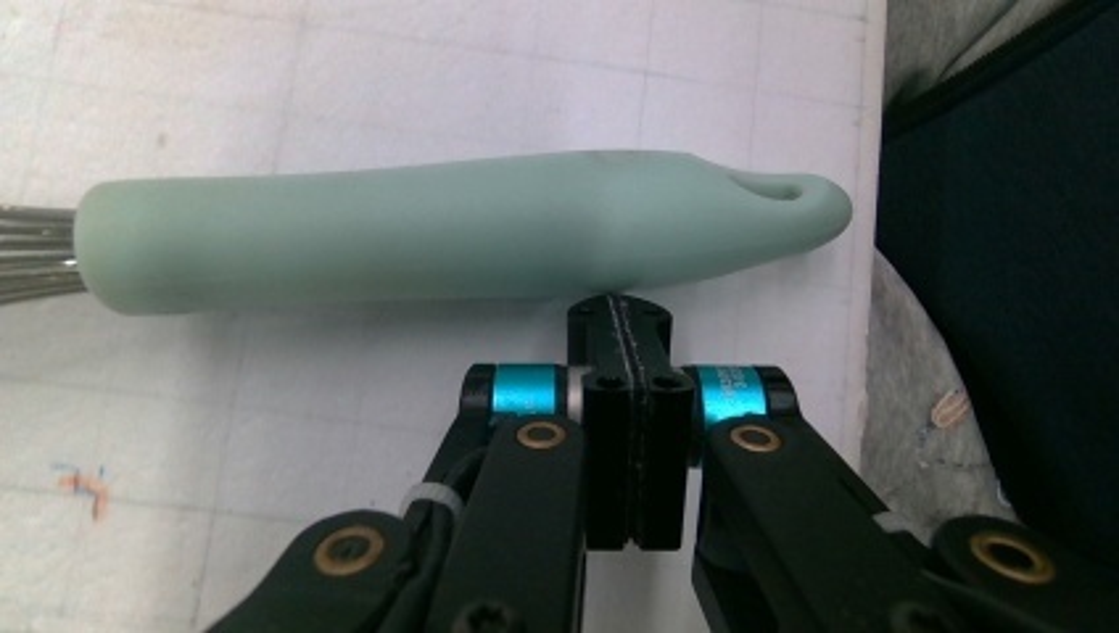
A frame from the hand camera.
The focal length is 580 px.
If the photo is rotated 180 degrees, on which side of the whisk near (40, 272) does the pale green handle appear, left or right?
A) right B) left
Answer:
B)
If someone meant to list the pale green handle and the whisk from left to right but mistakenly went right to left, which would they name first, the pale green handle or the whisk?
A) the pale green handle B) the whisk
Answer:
A)
